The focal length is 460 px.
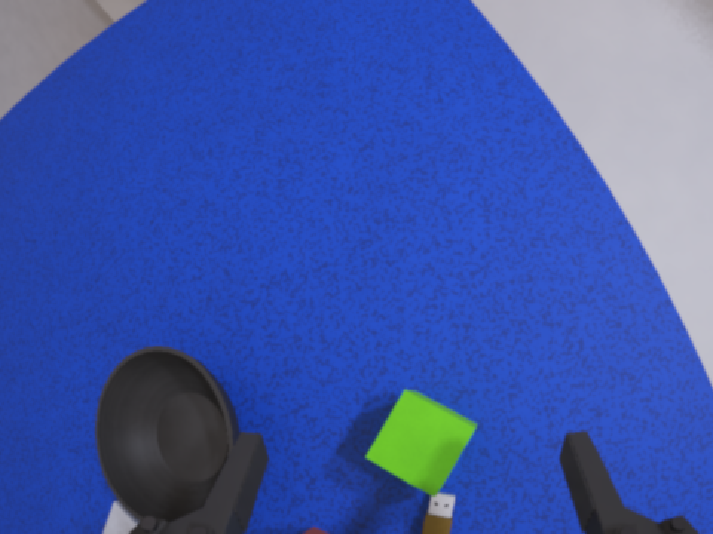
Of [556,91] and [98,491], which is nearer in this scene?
[98,491]

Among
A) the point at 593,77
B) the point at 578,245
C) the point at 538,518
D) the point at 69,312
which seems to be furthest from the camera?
the point at 593,77

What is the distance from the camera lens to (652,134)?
102.7cm

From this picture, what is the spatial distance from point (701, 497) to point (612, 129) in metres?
1.144

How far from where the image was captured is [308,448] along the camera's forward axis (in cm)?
24.4

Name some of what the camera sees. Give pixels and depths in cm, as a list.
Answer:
- bowl (164,432): 26.9 cm
- cube (421,441): 19.4 cm

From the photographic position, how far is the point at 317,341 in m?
0.261

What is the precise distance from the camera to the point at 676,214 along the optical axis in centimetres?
95.2

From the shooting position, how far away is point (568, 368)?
8.56 inches

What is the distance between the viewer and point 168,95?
0.368m

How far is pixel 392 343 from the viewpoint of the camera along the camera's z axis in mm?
249

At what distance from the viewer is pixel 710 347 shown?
0.839 metres

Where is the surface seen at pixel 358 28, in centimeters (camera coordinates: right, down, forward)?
(-0.2, -18.8, 32.8)

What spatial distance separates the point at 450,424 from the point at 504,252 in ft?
0.340

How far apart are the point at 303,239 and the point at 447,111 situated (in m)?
0.125

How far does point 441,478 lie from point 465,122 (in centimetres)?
21.1

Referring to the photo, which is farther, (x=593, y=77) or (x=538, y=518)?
(x=593, y=77)

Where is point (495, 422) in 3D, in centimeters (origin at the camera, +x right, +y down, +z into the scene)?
(7.1, 8.1, 22.1)
